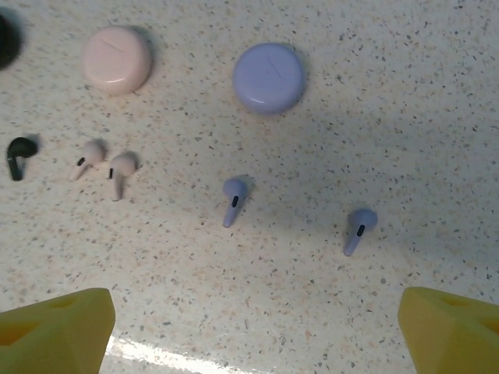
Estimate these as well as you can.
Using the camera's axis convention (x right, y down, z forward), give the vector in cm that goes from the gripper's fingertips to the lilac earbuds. [-1.3, -3.1, 11.2]
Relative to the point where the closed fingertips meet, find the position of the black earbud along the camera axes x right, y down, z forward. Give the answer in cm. [-17.1, -6.1, 12.9]
